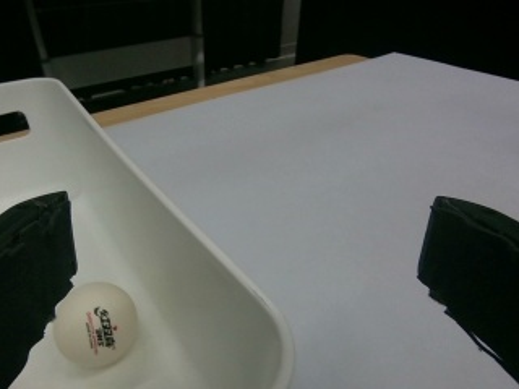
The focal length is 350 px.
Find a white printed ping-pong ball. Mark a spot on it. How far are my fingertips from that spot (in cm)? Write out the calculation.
Where the fingertips would meet: pixel (244, 218), depth ~ 11.4 cm
White printed ping-pong ball: pixel (96, 321), depth ~ 16.4 cm
Forward = object depth - fingertip depth = 16.4 - 11.4 = 5.0 cm
Right of the fingertips ~ -6.5 cm
Down from the fingertips ~ 5.2 cm
Straight-line distance = sqrt(forward**2 + right**2 + down**2) = sqrt(5.0**2 + (-6.5)**2 + 5.2**2) = 9.7 cm
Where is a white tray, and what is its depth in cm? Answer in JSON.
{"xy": [232, 326], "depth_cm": 12.0}
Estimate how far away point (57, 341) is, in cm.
16.5
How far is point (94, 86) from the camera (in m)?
1.75
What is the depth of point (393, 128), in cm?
39.7
